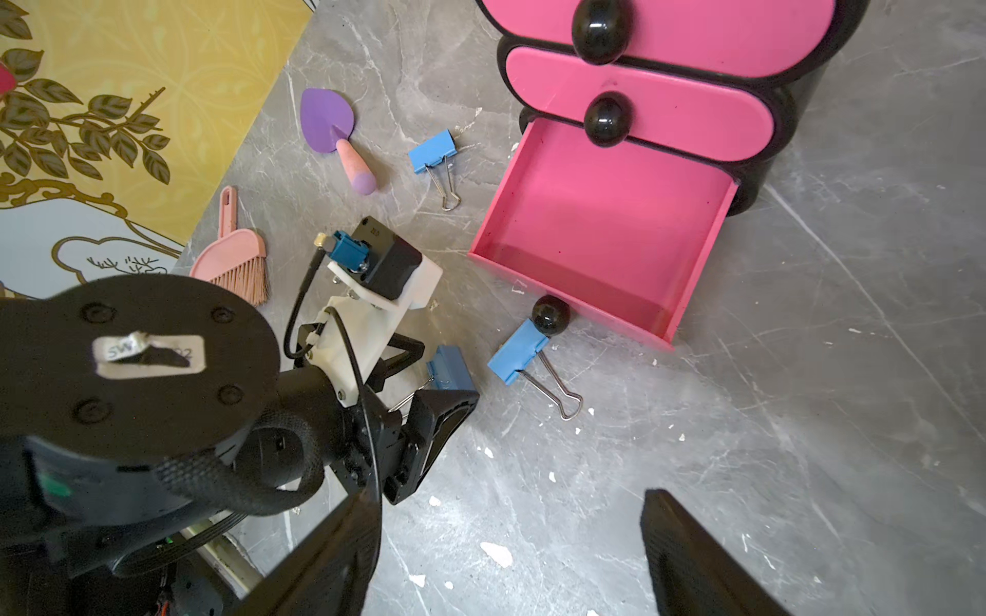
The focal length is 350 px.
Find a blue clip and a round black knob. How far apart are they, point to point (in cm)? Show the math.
Blue clip: pixel (515, 355), depth ≈ 29.1 cm
Round black knob: pixel (601, 37), depth ≈ 16.6 cm
Gap in the image plane ≈ 16.3 cm
Depth gap = 29.1 - 16.6 = 12.5 cm
Distance = √(gap in the image plane² + depth gap²) = √(16.3² + 12.5²) = 20.5 cm
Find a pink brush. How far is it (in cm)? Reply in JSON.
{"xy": [231, 260], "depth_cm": 44.0}
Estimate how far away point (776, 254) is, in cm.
26.2
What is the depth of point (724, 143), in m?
0.21
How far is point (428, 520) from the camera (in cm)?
28.8
